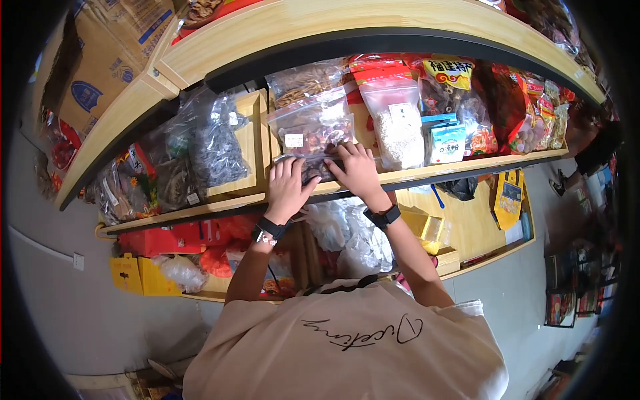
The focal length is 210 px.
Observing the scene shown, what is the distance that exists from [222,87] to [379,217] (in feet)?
1.130

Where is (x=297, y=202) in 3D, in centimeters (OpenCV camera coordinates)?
(-4.5, 1.6, 43.8)

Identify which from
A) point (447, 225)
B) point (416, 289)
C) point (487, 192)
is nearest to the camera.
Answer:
point (416, 289)

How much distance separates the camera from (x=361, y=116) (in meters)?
0.517

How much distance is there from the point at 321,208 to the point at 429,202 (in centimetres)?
51.6

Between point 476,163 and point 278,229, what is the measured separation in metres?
0.522

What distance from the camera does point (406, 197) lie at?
835 mm

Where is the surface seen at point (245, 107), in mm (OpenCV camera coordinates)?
(-229, -280, 576)

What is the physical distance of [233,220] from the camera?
0.773 meters

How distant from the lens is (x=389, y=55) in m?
0.431

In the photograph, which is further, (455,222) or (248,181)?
(455,222)

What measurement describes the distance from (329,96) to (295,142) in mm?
134

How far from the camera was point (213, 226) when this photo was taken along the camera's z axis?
2.513 ft

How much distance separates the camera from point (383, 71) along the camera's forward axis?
0.407 m

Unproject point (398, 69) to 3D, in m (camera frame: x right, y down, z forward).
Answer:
(0.200, -0.315, 0.409)

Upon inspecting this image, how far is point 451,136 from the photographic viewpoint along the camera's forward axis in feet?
1.237

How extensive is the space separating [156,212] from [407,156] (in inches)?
30.20

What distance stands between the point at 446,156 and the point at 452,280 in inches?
49.25

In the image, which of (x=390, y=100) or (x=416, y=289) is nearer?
(x=416, y=289)

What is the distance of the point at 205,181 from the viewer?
1.650 feet

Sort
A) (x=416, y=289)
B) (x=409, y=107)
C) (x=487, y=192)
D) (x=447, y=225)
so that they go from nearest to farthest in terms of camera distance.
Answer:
(x=416, y=289) → (x=409, y=107) → (x=447, y=225) → (x=487, y=192)

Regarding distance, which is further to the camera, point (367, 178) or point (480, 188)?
point (480, 188)

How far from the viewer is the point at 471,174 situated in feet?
1.499
